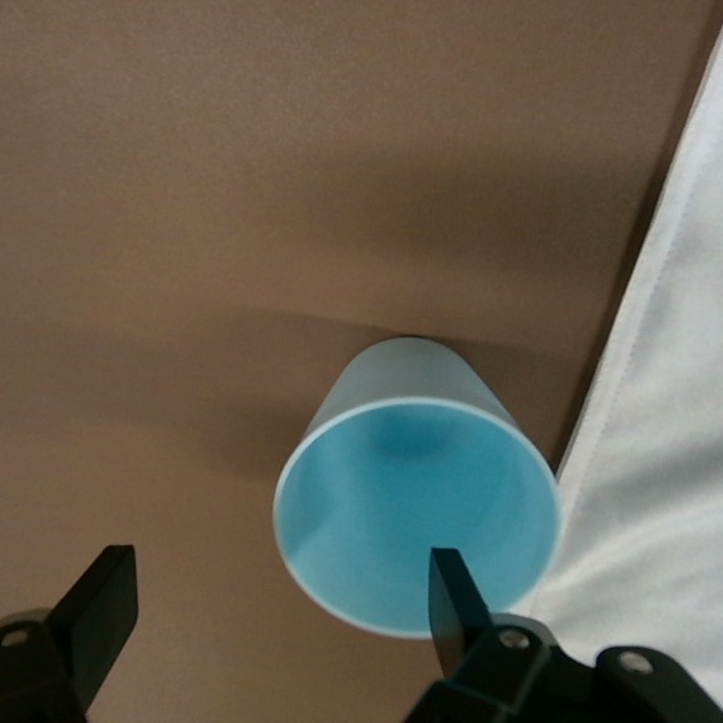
required vertical end effector shift to the cup at pixel (411, 463), wrist frame: 1.7 cm up
remaining stroke from the jaw tips to the cup at pixel (411, 463): 7.5 cm
the cup at pixel (411, 463) offset from gripper (L/R): 4.8 cm to the right
